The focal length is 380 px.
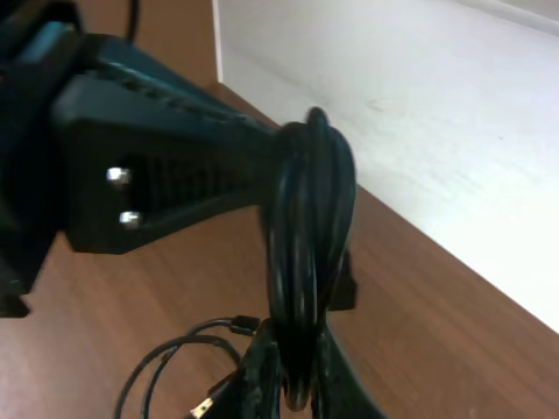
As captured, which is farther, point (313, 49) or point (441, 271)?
point (313, 49)

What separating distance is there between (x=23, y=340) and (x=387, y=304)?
1.625ft

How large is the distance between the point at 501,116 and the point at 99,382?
23.87 inches

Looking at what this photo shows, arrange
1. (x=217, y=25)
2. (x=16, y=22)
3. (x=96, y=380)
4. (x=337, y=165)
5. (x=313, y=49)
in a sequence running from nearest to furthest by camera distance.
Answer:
(x=337, y=165) < (x=16, y=22) < (x=96, y=380) < (x=313, y=49) < (x=217, y=25)

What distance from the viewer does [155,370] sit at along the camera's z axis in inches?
18.98

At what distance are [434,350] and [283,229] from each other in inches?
19.75

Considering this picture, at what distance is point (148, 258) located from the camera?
1.992 ft

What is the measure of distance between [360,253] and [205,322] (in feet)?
0.891

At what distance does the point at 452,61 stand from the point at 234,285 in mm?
446

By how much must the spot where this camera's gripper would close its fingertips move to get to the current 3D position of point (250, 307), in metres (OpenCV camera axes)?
(-0.046, 0.108, 0.455)

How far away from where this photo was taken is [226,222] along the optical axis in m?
0.670

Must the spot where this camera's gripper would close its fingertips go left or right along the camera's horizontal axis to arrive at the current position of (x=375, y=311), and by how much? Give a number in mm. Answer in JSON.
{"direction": "right", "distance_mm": 137}

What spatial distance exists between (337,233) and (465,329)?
528mm

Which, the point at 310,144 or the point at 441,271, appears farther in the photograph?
the point at 441,271

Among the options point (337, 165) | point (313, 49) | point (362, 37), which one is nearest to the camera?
point (337, 165)

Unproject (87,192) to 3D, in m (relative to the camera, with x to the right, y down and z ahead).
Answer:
(-0.061, -0.005, 0.125)

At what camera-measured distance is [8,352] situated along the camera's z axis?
497mm

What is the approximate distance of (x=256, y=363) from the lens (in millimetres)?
70

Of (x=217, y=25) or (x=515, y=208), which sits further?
(x=217, y=25)

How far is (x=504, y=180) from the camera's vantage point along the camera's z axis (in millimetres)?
505

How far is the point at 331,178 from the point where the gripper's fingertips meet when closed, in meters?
0.046

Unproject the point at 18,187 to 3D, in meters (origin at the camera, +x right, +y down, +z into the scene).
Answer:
(-0.064, -0.005, 0.097)

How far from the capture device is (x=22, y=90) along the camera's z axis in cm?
10.7

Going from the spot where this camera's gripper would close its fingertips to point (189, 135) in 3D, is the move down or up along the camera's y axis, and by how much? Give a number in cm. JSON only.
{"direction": "up", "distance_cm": 5.8}

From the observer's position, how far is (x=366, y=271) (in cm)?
60.2

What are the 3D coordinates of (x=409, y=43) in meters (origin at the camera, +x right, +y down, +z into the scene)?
(0.191, -0.244, 0.541)

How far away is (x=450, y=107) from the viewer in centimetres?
52.7
